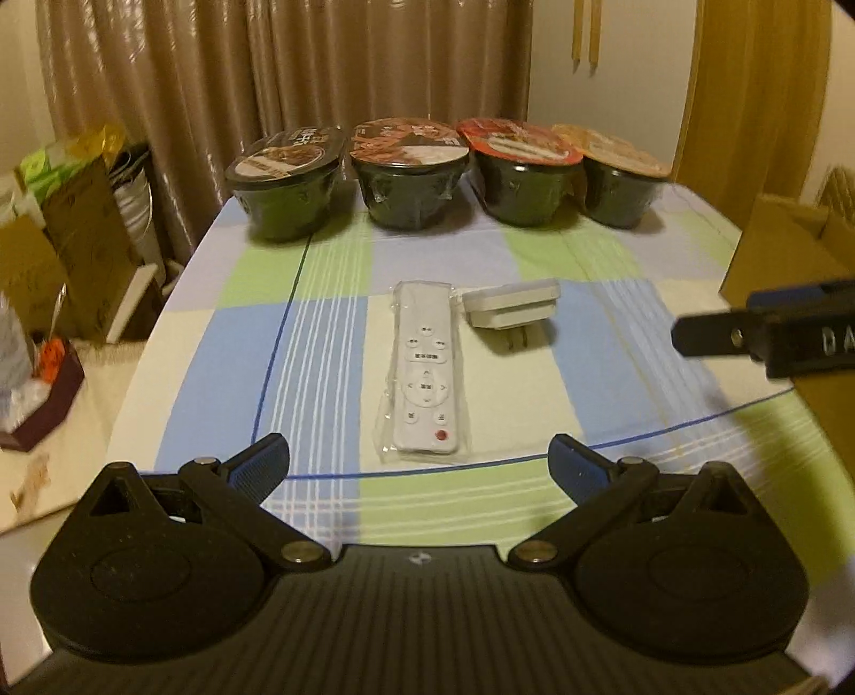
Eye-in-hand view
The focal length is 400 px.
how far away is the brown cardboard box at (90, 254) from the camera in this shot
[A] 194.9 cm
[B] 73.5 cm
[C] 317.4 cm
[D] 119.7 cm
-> B
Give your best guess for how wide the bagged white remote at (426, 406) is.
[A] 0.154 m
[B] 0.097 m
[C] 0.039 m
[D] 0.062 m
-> C
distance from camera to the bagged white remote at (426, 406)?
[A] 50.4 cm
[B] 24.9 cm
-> B
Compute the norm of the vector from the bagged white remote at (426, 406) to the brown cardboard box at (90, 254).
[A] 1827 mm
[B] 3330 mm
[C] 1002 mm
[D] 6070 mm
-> C
